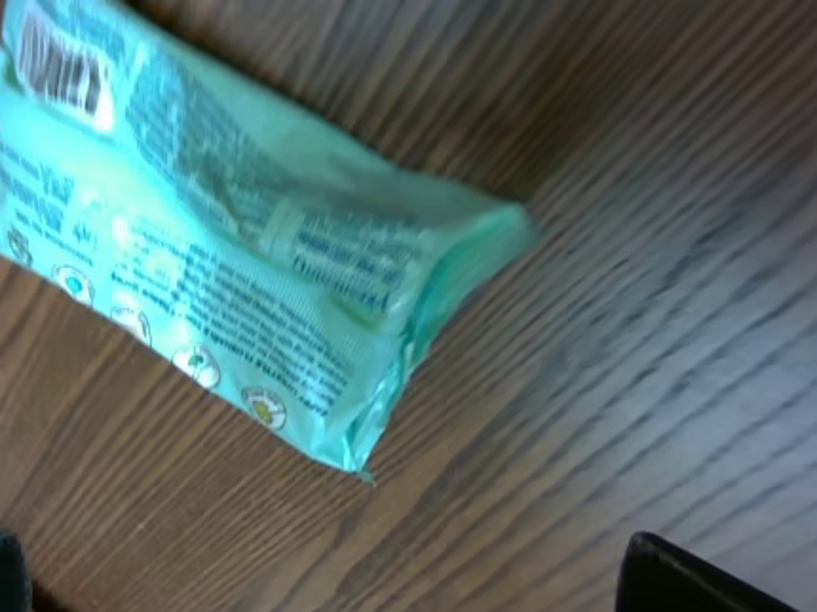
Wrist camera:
**How far is it, along the gripper's heading, from the fingertips to the teal packet?
[A] 0.107 m [B] 0.055 m [C] 0.028 m [D] 0.014 m**
[B] 0.055 m

**distance left right from fingers to the teal packet? Measure in meters.**
Left 0.008 m.

**How far up or down in the gripper frame must the TCP shift to be aligned with the teal packet?
[A] up 0.033 m [B] down 0.033 m**
[A] up 0.033 m

